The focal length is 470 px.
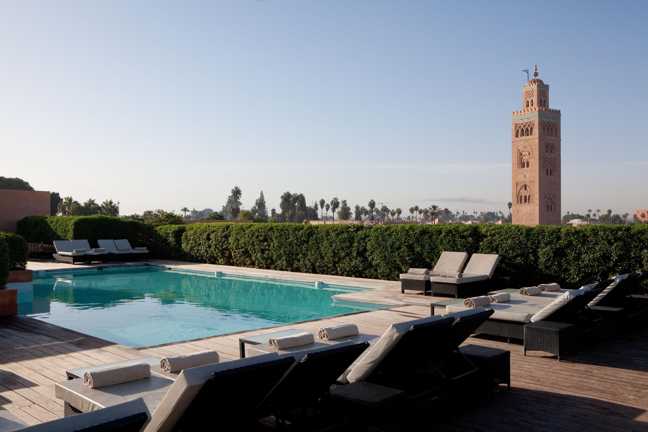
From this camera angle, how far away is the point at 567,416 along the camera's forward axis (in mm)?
3648

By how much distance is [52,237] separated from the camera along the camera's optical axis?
21.2 m

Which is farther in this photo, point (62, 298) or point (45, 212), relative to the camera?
point (45, 212)

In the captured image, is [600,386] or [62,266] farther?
[62,266]

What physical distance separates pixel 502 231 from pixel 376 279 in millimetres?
3558

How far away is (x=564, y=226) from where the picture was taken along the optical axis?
32.6 feet

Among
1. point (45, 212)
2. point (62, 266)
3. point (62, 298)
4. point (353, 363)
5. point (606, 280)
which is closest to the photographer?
point (353, 363)

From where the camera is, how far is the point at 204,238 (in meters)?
18.0

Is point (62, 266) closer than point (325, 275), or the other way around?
point (325, 275)

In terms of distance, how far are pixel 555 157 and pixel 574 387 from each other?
261ft

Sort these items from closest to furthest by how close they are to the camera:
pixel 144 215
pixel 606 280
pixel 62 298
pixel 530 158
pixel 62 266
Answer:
1. pixel 606 280
2. pixel 62 298
3. pixel 62 266
4. pixel 144 215
5. pixel 530 158

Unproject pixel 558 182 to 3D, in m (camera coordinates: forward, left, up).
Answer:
(75.12, -37.21, 5.31)

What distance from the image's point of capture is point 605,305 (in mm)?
6801

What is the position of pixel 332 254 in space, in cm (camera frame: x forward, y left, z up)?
(1381, -26, -111)

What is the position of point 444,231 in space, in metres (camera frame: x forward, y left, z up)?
(11.38, -2.90, -0.37)

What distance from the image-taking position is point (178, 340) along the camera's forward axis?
24.8ft

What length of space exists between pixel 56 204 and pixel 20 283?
232 ft

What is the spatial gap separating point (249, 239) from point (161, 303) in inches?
229

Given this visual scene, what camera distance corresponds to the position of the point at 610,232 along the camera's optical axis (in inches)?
365

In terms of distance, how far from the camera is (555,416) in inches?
143

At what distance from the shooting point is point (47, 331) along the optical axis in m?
6.83

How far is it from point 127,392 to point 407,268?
9.55 metres

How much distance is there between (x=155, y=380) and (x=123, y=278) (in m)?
12.8
